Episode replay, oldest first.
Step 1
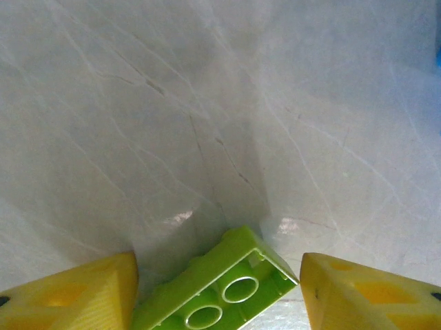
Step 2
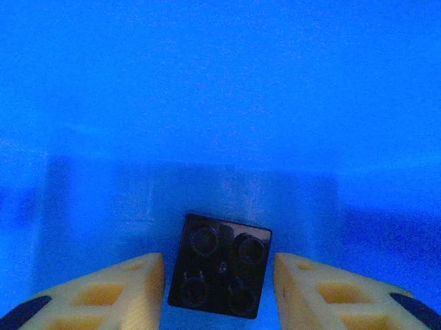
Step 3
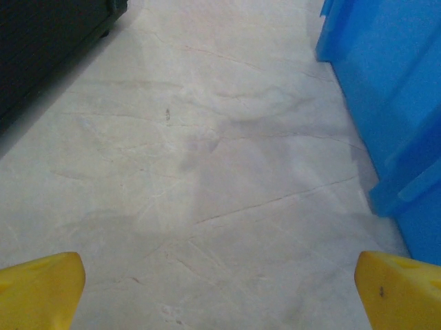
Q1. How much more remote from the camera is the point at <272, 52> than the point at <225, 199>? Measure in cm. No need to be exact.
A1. 8 centimetres

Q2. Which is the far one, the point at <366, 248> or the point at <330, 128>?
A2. the point at <330, 128>

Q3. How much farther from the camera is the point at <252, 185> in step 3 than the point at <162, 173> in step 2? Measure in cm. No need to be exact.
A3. 5 centimetres

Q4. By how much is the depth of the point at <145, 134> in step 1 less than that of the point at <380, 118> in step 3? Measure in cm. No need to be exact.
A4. 8 centimetres

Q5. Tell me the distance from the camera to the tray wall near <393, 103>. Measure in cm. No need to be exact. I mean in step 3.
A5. 14 centimetres

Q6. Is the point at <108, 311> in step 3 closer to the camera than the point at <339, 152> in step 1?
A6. no

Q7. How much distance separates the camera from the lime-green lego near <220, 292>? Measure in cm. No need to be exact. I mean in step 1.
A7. 8 centimetres

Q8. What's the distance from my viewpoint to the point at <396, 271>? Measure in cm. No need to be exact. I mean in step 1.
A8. 13 centimetres

